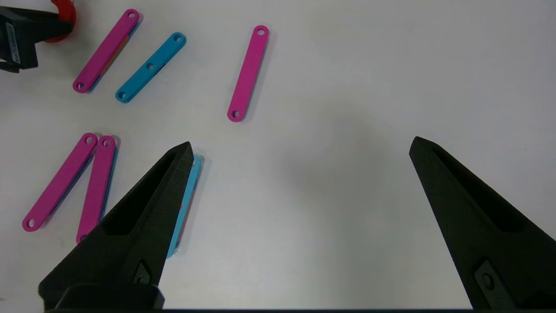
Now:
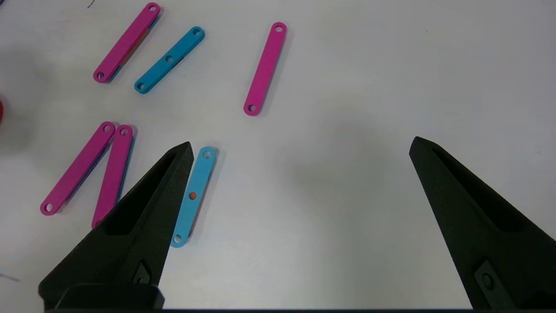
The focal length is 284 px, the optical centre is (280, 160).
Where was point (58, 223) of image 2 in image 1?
[42, 239]
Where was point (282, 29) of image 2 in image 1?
[264, 32]
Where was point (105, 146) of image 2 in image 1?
[88, 158]
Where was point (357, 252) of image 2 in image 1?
[347, 256]
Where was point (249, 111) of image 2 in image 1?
[233, 117]
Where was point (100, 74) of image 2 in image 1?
[80, 84]
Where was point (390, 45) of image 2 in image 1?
[374, 44]
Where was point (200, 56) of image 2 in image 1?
[181, 62]
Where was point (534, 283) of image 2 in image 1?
on the gripper
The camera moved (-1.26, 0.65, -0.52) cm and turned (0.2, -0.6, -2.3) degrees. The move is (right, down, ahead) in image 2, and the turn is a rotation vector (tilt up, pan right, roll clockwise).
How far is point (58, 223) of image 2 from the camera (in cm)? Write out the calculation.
Same point in image 1: (42, 239)
Lens distortion: small
Without the rotation = (42, 239) rotated by (-0.2, 0.6, 2.3) degrees = (44, 230)
Disparity in x = 44 - 58 = -14 px
Pixels from centre = 44 - 280 = -236 px
Depth = (focal length × move right - pixels from centre × move ahead) / disparity = (284 × (-1.26) - (-236) × (-0.52)) / (-14) = (-357.84 - 122.72) / (-14) = -480.56 / (-14) = 34.3 cm
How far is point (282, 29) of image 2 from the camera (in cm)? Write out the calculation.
Same point in image 1: (264, 32)
Lens distortion: small
Without the rotation = (264, 32) rotated by (-0.2, 0.6, 2.3) degrees = (272, 33)
Disparity in x = 272 - 282 = -10 px
Pixels from centre = 272 - 280 = -8 px
Depth = (focal length × move right - pixels from centre × move ahead) / disparity = (284 × (-1.26) - (-8) × (-0.52)) / (-10) = (-357.84 - 4.16) / (-10) = -362 / (-10) = 36.2 cm
